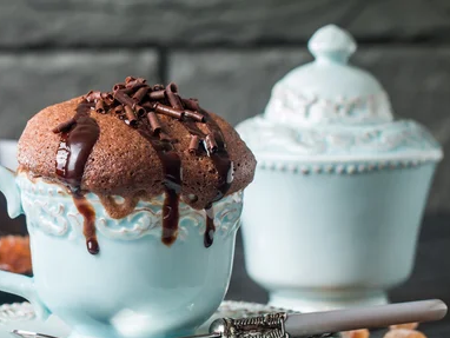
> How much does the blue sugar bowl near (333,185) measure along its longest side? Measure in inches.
About 5.1 inches.
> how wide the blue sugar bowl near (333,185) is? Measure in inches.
About 3.2 inches.
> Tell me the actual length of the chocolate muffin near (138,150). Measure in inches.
About 3.4 inches.
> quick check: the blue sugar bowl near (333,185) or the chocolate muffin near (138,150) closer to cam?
The chocolate muffin.
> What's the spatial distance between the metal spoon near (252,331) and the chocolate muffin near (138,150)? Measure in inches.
About 3.3 inches.
